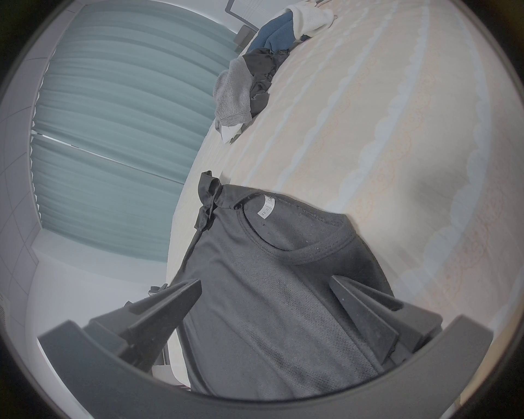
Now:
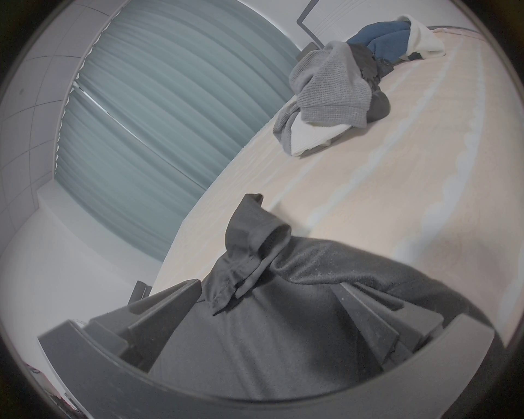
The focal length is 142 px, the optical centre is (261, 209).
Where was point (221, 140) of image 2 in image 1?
[185, 135]
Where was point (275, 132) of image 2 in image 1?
[217, 129]
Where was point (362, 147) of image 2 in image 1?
[249, 132]
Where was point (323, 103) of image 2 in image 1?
[226, 116]
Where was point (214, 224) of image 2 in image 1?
[196, 200]
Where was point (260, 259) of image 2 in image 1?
[211, 195]
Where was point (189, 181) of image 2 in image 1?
[167, 181]
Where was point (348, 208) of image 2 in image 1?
[239, 165]
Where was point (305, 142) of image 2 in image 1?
[228, 135]
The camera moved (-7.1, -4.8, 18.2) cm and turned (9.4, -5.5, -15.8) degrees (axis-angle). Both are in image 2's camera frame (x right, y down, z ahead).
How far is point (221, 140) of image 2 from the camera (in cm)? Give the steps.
Same point in image 1: (185, 135)
Lens distortion: too large to triangulate
Depth: about 126.3 cm
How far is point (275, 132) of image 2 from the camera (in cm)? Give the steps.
Same point in image 1: (217, 129)
Lens distortion: too large to triangulate
Depth: about 30.5 cm
